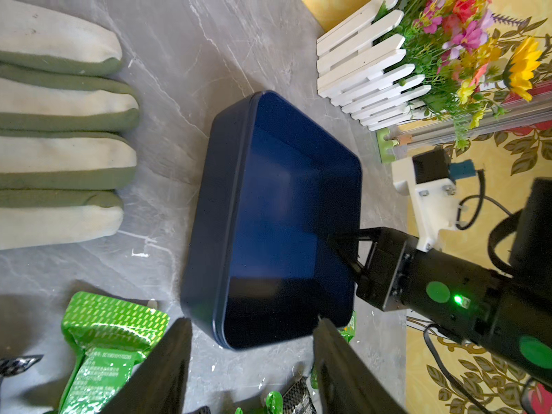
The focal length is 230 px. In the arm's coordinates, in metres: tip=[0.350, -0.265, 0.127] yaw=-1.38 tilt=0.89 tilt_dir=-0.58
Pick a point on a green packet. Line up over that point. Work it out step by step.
Green packet: pixel (112, 329)
Where the gripper would land: (151, 282)
Offset right in the picture ≈ -0.028 m
Offset up in the picture ≈ -0.027 m
Picture right, in the arm's axes = (cos(yaw), sin(yaw)) = (cos(-1.38), sin(-1.38)) = (0.190, -0.982)
Picture up, in the arm's axes = (-sin(yaw), cos(yaw)) = (0.982, 0.190)
Move = offset right × picture right + offset up × picture up = -0.028 × (0.190, -0.982) + (-0.027) × (0.982, 0.190) = (-0.032, 0.022) m
Goal = tip + move = (0.350, -0.265) + (-0.032, 0.022) = (0.318, -0.243) m
Length of the move = √((-0.032)² + 0.022²) = 0.039 m
Lined up already (within 0.02 m)? 0.039 ≥ 0.02, so no
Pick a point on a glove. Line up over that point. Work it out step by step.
Glove: pixel (22, 160)
Where the gripper would land: (151, 282)
Offset right in the picture ≈ -0.082 m
Offset up in the picture ≈ 0.079 m
Picture right, in the arm's axes = (cos(yaw), sin(yaw)) = (cos(-1.38), sin(-1.38)) = (0.190, -0.982)
Picture up, in the arm's axes = (-sin(yaw), cos(yaw)) = (0.982, 0.190)
Move = offset right × picture right + offset up × picture up = -0.082 × (0.190, -0.982) + 0.079 × (0.982, 0.190) = (0.062, 0.096) m
Goal = tip + move = (0.350, -0.265) + (0.062, 0.096) = (0.412, -0.169) m
Length of the move = √(0.062² + 0.096²) = 0.114 m
Lined up already (within 0.02 m)? 0.114 ≥ 0.02, so no
